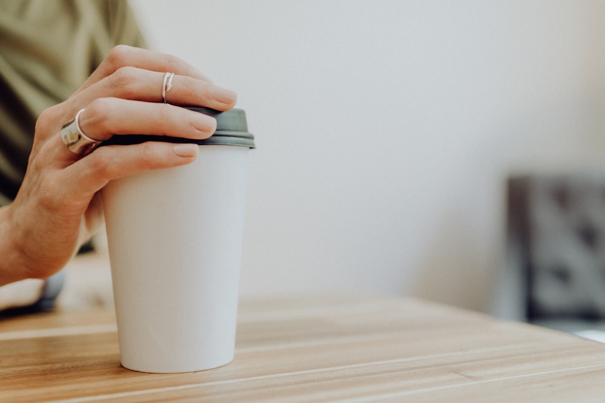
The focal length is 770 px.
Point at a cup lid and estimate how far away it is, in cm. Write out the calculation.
Pixel: (220, 136)
Opposite edges: (99, 145), (247, 127)
Apparent size = sqrt((247 - 99)**2 + (145 - 127)**2) = 149 px
Physical size ~ 8.5 cm
Distance from the camera = focal length * physical size / apparent size = 770 * 8.5 / 149 = 43.9 cm
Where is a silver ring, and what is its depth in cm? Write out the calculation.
Pixel: (77, 137)
Opposite edges: (68, 122), (87, 153)
Apparent size = sqrt((87 - 68)**2 + (153 - 122)**2) = 36 px
Physical size ~ 2.2 cm
Distance from the camera = focal length * physical size / apparent size = 770 * 2.2 / 36 = 47.1 cm
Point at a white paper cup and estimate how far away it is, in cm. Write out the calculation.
Pixel: (179, 257)
Opposite edges: (160, 371), (205, 110)
Apparent size = sqrt((205 - 160)**2 + (371 - 110)**2) = 265 px
Physical size ~ 15.4 cm
Distance from the camera = focal length * physical size / apparent size = 770 * 15.4 / 265 = 44.7 cm
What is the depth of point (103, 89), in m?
0.46
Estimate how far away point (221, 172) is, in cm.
44.4
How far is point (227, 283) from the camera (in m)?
0.46
